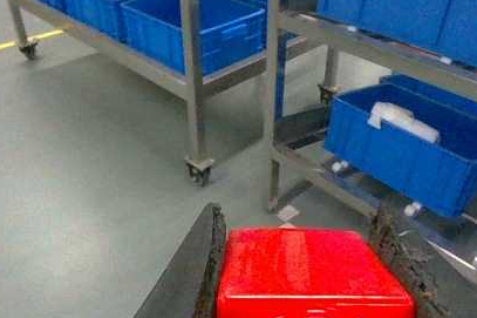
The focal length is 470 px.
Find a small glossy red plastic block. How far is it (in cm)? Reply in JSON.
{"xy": [281, 272], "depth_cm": 8.2}
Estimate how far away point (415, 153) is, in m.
1.183
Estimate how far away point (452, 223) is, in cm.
131.7
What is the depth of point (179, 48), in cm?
150.3
